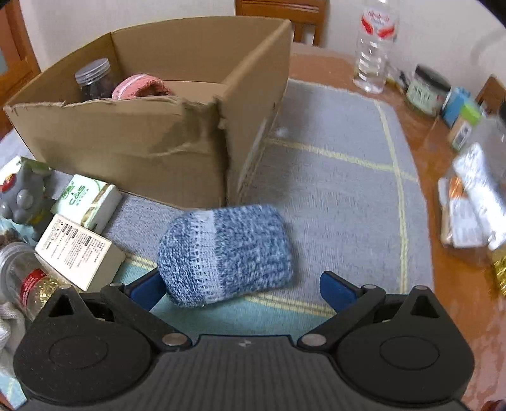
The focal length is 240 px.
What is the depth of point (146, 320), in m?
0.064
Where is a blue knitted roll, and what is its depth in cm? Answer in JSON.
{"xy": [225, 253], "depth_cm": 12.2}
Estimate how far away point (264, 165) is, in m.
0.203
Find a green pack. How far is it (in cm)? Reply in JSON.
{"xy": [87, 199], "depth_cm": 16.2}
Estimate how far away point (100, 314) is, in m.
0.076
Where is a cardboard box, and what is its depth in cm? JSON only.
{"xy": [177, 126], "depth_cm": 9.9}
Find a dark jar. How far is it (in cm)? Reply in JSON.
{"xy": [95, 79], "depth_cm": 21.8}
